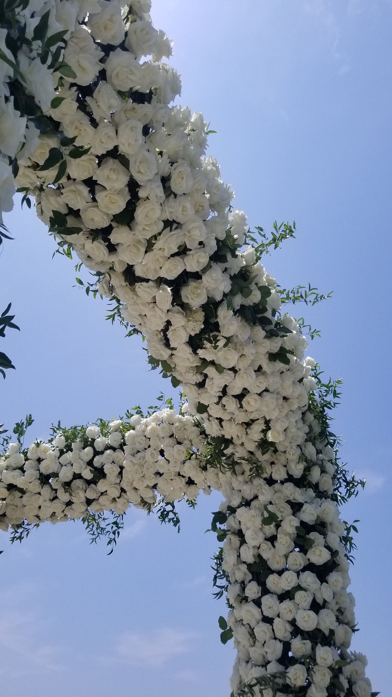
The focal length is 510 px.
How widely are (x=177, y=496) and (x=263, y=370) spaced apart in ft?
4.00

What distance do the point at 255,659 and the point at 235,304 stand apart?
67.8 inches

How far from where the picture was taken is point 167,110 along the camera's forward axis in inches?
79.9

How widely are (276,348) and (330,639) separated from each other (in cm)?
143

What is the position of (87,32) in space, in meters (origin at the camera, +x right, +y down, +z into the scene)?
(-0.35, -1.03, 1.68)

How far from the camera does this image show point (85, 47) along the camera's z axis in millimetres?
1675

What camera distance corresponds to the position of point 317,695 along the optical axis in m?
2.27

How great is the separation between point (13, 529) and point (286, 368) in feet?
7.57

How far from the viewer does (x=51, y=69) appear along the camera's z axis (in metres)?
1.37

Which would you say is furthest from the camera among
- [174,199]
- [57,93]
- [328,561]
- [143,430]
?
[143,430]

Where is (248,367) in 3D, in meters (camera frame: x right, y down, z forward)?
(0.26, 0.09, 2.53)

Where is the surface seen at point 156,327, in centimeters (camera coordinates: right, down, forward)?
(-18, -10, 232)

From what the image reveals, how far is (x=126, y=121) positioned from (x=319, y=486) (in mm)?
2170

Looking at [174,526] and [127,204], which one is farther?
[174,526]

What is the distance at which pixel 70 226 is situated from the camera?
6.61ft

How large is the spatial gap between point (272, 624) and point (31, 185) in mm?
2294

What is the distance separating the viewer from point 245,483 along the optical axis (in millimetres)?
2941

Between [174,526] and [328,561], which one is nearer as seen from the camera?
[328,561]

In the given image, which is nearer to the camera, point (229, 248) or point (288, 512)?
point (229, 248)

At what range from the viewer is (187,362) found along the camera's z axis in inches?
96.2

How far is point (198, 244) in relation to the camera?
7.15 feet

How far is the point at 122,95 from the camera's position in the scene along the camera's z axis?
1.93m

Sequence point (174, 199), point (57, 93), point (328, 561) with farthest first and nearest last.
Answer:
point (328, 561) > point (174, 199) > point (57, 93)
